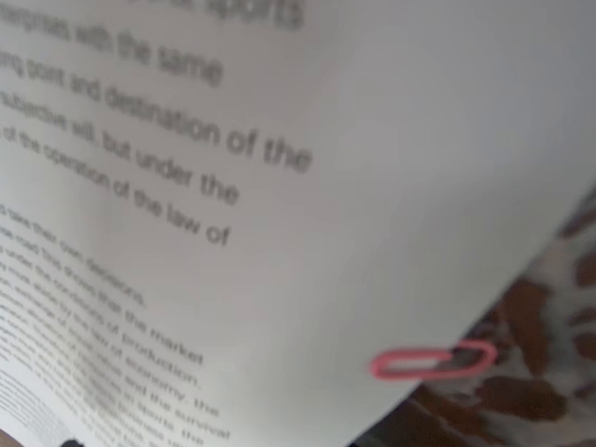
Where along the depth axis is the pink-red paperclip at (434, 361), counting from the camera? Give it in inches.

Depth: 2.9 in.

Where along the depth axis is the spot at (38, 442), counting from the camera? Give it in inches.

Depth: 5.6 in.

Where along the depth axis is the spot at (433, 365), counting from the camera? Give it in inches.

Depth: 2.9 in.

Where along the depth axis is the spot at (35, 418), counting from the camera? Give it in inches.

Depth: 5.0 in.

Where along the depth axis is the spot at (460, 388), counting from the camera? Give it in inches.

Depth: 3.2 in.

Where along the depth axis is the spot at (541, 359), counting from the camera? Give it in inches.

Depth: 2.9 in.

